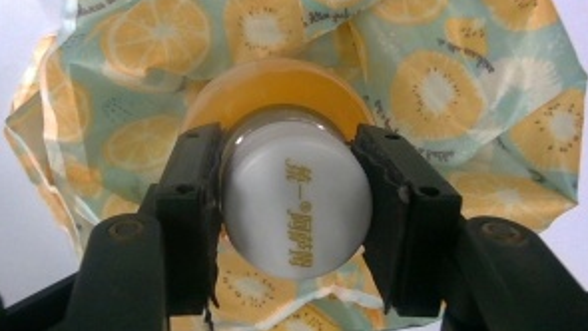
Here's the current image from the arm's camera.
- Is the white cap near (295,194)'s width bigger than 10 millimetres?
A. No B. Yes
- B.
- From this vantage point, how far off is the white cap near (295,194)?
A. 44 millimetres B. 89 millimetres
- B.
